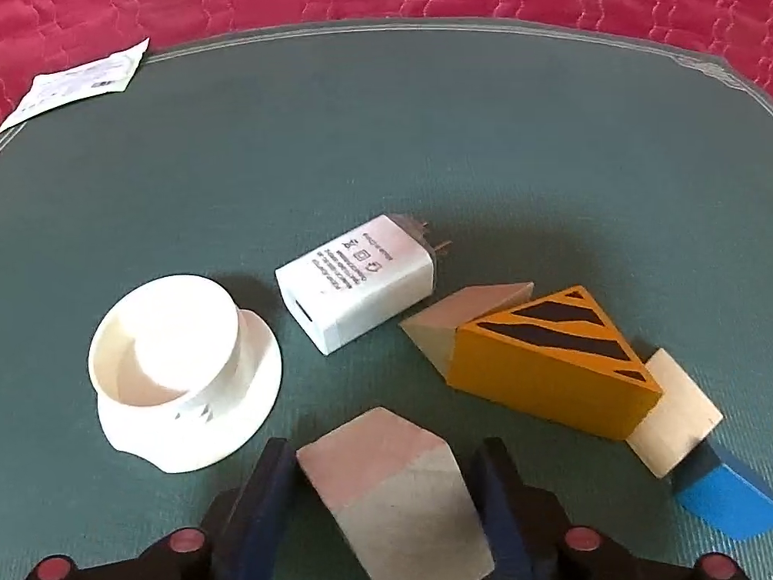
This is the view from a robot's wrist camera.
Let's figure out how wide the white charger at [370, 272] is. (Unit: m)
0.031
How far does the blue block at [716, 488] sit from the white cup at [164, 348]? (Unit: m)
0.161
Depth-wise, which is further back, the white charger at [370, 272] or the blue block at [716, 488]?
white charger
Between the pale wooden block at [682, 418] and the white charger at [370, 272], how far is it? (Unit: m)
0.105
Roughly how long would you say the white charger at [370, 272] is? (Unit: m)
0.049
